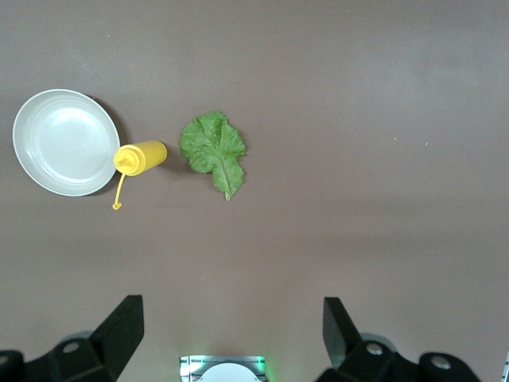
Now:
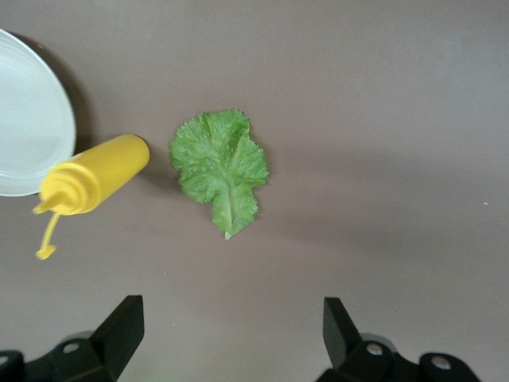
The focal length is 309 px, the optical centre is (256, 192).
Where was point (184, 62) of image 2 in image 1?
[180, 89]
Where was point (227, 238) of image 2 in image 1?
[227, 199]
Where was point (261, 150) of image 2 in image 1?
[236, 130]
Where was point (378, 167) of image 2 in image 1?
[315, 129]
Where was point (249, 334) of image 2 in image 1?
[259, 275]
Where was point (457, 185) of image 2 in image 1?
[372, 130]
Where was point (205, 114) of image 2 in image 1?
[198, 117]
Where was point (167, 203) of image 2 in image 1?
[183, 183]
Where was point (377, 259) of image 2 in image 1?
[334, 194]
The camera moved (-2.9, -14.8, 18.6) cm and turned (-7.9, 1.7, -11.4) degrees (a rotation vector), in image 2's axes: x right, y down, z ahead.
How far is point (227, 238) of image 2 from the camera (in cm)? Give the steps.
Same point in image 1: (227, 199)
Lens distortion: small
Without the rotation = (227, 199) rotated by (7.9, -1.7, 11.4) degrees = (221, 150)
Shift in y = 150 - 238 = -88 px
Pixels from centre = 150 - 192 = -42 px
Depth = (focal length · move down - pixels from centre · move ahead) / shift = (309 · (-14.8) - (-42) · 18.6) / (-88) = (-4573.2 - (-781.2)) / (-88) = -3792 / (-88) = 43.1 cm
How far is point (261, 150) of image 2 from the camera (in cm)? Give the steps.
Same point in image 1: (236, 130)
Lens distortion: small
Without the rotation = (236, 130) rotated by (7.9, -1.7, 11.4) degrees = (243, 80)
Shift in y = 80 - 150 = -70 px
Pixels from centre = 80 - 192 = -112 px
Depth = (focal length · move down - pixels from centre · move ahead) / shift = (309 · (-14.8) - (-112) · 18.6) / (-70) = (-4573.2 - (-2083.2)) / (-70) = -2490 / (-70) = 35.6 cm
